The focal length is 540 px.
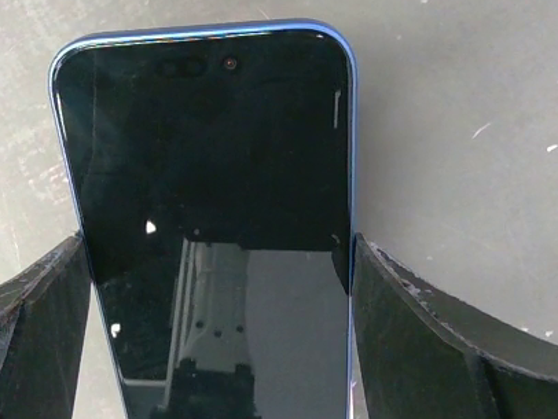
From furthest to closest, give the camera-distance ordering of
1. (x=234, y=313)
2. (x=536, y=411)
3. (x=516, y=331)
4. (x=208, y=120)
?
1. (x=234, y=313)
2. (x=208, y=120)
3. (x=516, y=331)
4. (x=536, y=411)

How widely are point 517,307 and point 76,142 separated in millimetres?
155

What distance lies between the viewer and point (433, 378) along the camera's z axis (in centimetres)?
9.3

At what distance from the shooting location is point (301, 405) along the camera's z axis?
16.6cm

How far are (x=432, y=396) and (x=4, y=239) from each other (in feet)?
0.492

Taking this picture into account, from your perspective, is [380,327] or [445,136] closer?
[380,327]

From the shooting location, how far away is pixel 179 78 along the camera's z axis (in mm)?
118

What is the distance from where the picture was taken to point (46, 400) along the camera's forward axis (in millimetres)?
105

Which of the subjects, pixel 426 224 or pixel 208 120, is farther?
pixel 426 224

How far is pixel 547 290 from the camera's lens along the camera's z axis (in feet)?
0.631

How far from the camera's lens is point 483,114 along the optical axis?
180mm

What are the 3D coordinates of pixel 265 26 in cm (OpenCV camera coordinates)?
(-0.3, -4.0, 11.6)

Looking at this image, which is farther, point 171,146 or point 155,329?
point 155,329

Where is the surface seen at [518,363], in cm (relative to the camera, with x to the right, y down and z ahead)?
(3.1, 2.0, 7.3)

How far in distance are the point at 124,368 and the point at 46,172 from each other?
71mm

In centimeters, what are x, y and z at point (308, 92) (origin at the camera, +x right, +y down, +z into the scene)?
(0.7, -2.7, 12.2)

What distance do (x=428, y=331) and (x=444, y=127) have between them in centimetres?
10.3

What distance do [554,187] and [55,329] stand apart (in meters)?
0.161

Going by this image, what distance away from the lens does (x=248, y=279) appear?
14.5cm

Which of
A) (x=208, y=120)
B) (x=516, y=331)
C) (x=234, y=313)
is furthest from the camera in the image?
(x=234, y=313)

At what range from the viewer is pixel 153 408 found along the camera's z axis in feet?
0.540

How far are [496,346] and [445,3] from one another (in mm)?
127

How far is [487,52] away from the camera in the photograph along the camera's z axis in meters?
0.177
